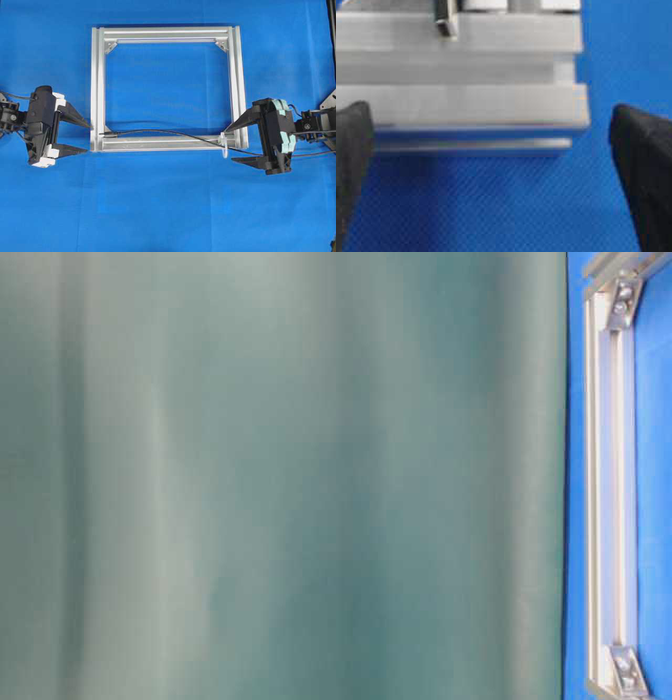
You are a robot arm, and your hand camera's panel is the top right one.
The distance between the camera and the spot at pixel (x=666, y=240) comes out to 13 cm.
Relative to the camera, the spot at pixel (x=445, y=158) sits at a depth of 20 cm.
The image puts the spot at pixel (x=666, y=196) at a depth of 12 cm.
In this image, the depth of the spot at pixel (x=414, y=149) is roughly 19 cm.
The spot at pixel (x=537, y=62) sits 19 cm from the camera.
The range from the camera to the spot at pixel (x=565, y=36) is 19 cm.
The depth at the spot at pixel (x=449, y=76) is 19 cm.
